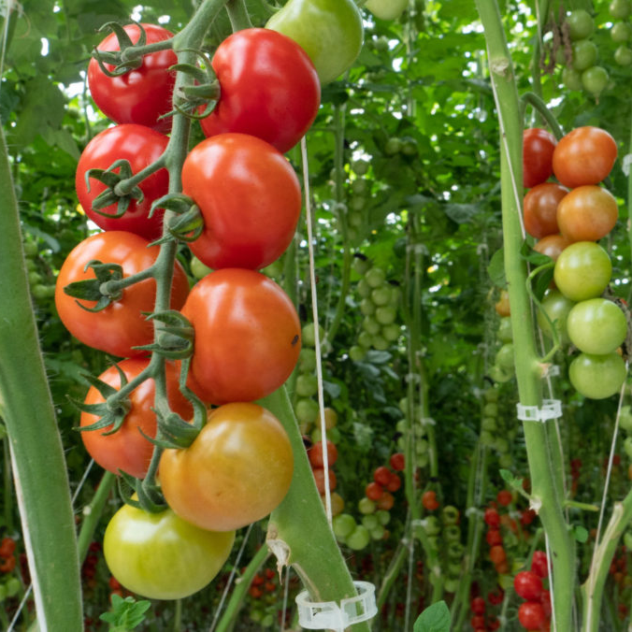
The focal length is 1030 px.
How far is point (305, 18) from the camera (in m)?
0.62
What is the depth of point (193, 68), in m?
0.52
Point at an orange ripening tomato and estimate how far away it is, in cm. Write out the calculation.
Location: (240, 336)
Edges: (238, 268), (244, 401)
Apparent size = √((244 - 238)² + (401 - 268)²) = 133 px
Actual size ≈ 6.8 cm
Distance = focal length · actual size / apparent size = 1030 · 6.8 / 133 = 52.7 cm
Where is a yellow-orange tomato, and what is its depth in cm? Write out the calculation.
Location: (229, 469)
Edges: (174, 510), (282, 428)
Apparent size = √((282 - 174)² + (510 - 428)²) = 136 px
Actual size ≈ 6.8 cm
Distance = focal length · actual size / apparent size = 1030 · 6.8 / 136 = 51.5 cm
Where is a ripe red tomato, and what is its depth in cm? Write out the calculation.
Location: (241, 201)
Edges: (229, 134), (254, 268)
Apparent size = √((254 - 229)² + (268 - 134)²) = 136 px
Actual size ≈ 7.2 cm
Distance = focal length · actual size / apparent size = 1030 · 7.2 / 136 = 54.5 cm
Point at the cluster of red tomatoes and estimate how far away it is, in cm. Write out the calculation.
Location: (212, 308)
Edges: (177, 595), (222, 43)
Apparent size = √((222 - 177)² + (595 - 43)²) = 554 px
Actual size ≈ 29.1 cm
Distance = focal length · actual size / apparent size = 1030 · 29.1 / 554 = 54.1 cm
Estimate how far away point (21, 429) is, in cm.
51.7
